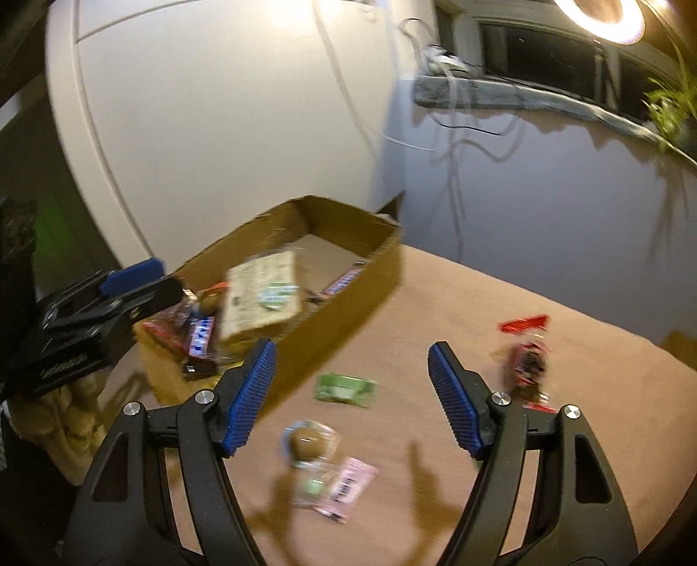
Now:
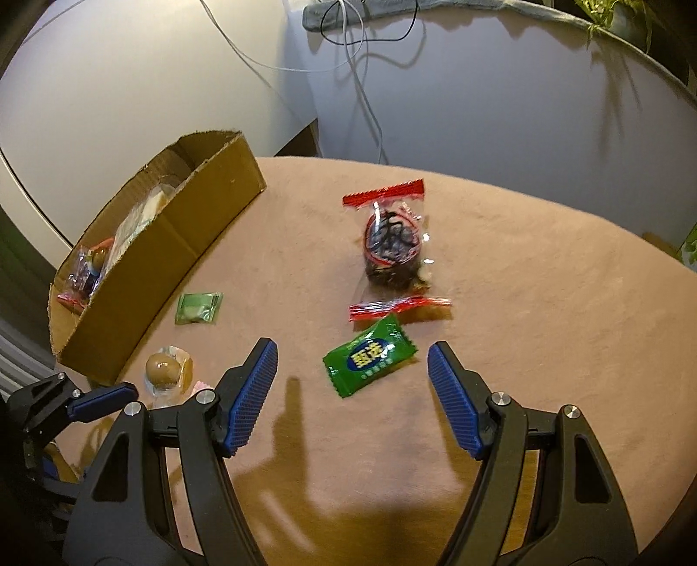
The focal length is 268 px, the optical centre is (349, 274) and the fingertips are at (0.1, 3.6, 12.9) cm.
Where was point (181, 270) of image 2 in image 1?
[320, 347]
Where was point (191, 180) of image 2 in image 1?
[364, 270]
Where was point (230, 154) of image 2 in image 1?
[394, 249]
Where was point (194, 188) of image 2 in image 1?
[363, 278]
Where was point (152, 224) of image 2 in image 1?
[322, 304]
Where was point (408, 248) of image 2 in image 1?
[539, 372]
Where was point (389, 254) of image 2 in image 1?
[528, 375]
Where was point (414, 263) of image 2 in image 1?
[539, 381]
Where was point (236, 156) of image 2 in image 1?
[396, 251]
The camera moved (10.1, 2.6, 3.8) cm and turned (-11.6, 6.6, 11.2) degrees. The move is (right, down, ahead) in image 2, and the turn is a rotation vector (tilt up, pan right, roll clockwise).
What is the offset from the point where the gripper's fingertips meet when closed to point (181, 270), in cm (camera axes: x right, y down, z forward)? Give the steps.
In image 1: (320, 347)
Lens distortion: too large to triangulate
Depth by eye ≈ 19.1 cm
Right of the camera ≈ -14.0 cm
Down from the camera ≈ -0.3 cm
From the fingertips = (right, down, depth) − fingertips = (-14.0, -0.3, 19.1) − (0.1, 3.6, 12.9) = (-14.1, -3.9, 6.2) cm
Between the fingers? no
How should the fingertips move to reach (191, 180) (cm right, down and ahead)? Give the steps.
In image 1: (364, 270)
Lens distortion: too large to triangulate
Depth by eye ≈ 16.8 cm
Right of the camera ≈ -12.0 cm
Down from the camera ≈ -7.1 cm
From the fingertips = (right, down, depth) − fingertips = (-12.0, -7.1, 16.8) − (0.1, 3.6, 12.9) = (-12.1, -10.7, 3.9) cm
Between the fingers? no
